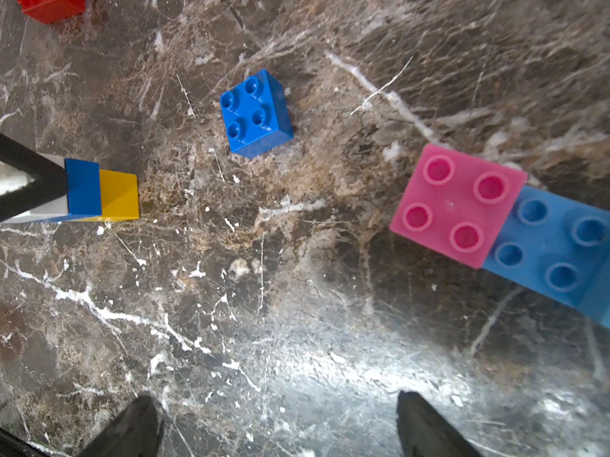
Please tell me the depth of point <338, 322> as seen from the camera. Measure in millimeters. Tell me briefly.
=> It's about 165 mm away.
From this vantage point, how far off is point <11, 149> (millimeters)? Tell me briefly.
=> I'd estimate 133 mm.
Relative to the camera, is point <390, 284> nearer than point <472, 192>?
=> no
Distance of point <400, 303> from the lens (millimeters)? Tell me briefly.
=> 153 mm or so.
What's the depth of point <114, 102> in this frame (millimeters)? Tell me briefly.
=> Maybe 234 mm.
